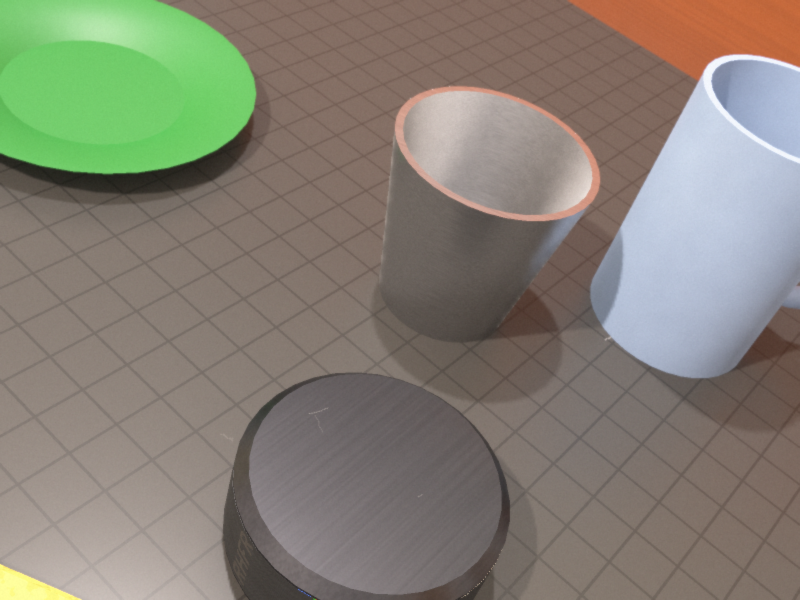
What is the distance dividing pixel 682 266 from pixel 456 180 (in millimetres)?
96

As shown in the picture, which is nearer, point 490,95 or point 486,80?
point 490,95

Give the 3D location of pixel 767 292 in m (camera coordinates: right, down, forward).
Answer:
(0.141, -0.003, 0.366)

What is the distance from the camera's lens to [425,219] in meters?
0.334

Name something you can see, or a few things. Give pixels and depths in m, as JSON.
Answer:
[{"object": "plate", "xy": [116, 85], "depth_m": 0.437}]

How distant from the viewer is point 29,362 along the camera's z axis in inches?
12.78

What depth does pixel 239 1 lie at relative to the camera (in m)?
0.522

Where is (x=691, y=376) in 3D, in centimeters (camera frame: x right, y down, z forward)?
(12.2, 3.2, 39.9)

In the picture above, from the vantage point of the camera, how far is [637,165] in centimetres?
50.4

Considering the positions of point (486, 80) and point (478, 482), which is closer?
point (478, 482)

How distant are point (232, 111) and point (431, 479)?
0.216m

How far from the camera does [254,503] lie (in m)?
0.268

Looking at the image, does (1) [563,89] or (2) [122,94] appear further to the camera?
(1) [563,89]

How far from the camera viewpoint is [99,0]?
46.6 cm

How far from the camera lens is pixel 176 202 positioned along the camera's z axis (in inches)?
15.66

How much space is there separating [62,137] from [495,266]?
0.642ft

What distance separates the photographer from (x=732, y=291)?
1.193ft

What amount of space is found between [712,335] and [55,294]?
0.253 meters
